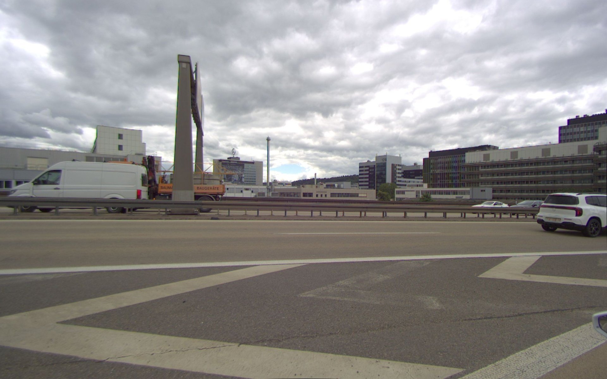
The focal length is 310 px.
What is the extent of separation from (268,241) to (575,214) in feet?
39.3

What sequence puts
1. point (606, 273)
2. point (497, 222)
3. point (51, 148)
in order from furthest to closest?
point (51, 148) → point (497, 222) → point (606, 273)

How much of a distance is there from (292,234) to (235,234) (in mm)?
1704

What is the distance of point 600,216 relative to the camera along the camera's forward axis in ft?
40.6

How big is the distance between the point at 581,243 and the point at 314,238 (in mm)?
8320

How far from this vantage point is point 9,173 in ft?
181

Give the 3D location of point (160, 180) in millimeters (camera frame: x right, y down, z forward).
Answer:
(-7661, -567, 16378)

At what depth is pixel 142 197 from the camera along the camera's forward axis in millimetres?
16035

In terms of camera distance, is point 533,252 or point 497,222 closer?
point 533,252

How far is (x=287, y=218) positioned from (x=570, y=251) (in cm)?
983

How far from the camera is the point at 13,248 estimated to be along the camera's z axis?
6633 mm

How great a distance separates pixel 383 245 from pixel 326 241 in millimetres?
1545

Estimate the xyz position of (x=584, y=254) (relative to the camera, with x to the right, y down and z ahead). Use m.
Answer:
(6.97, 1.51, 7.78)

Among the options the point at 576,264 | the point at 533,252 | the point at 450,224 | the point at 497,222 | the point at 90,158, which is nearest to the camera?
the point at 576,264

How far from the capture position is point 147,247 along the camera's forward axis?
7.11 metres

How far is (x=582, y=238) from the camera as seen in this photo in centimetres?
1079

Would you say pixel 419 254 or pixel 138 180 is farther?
pixel 138 180

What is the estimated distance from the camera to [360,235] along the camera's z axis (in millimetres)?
9698

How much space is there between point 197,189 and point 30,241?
13.2m

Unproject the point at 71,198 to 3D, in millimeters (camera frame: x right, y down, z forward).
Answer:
(-9154, 260, 12165)

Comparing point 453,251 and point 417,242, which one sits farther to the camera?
point 417,242

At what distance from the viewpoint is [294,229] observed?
10523 mm

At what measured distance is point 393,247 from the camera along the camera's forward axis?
8108 mm
